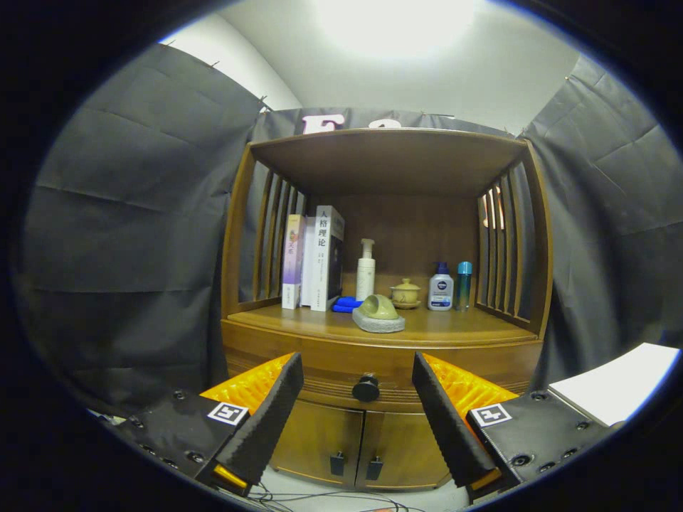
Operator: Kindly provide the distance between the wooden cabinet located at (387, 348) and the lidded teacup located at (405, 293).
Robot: about 279 millimeters
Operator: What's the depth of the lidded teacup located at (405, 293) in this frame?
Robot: about 547 millimeters
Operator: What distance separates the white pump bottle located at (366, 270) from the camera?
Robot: about 567 millimeters
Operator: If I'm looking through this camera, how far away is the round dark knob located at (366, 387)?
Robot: about 244 millimeters
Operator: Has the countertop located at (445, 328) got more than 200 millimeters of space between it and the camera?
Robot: yes
